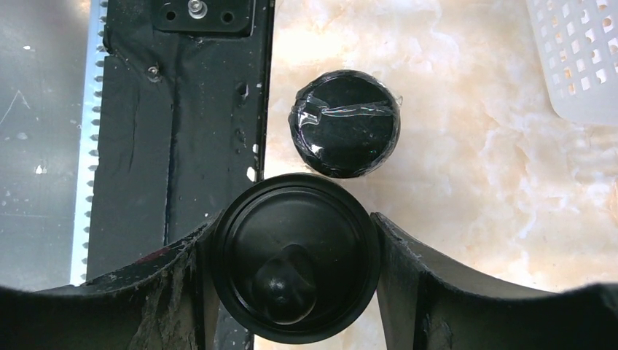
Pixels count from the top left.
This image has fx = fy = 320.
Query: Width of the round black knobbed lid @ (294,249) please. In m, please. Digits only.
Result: 0.06
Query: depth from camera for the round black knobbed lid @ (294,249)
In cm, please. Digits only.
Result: 11
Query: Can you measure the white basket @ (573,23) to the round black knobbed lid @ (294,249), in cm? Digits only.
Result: 19
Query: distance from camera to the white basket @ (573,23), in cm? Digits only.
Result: 17
